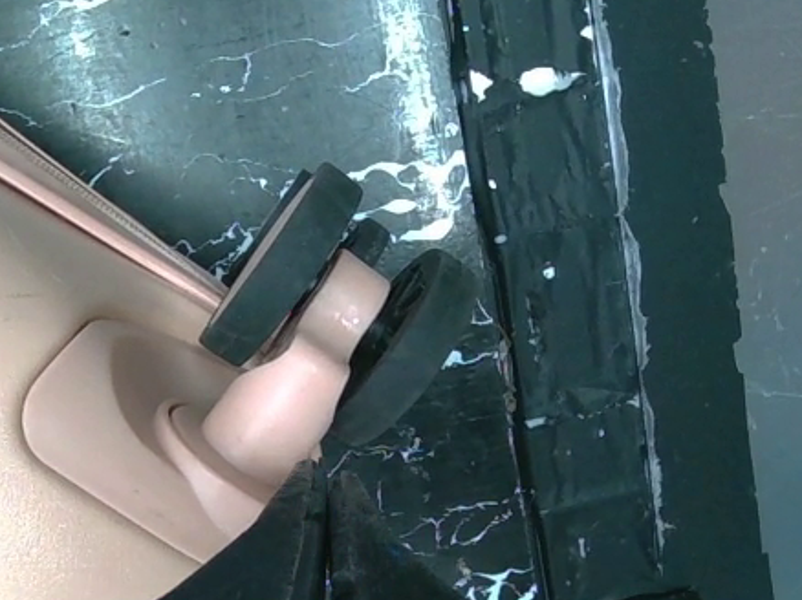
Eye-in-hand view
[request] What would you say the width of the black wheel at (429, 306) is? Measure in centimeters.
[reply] 1.8 centimetres.
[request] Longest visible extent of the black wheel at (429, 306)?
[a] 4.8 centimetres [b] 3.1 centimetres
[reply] a
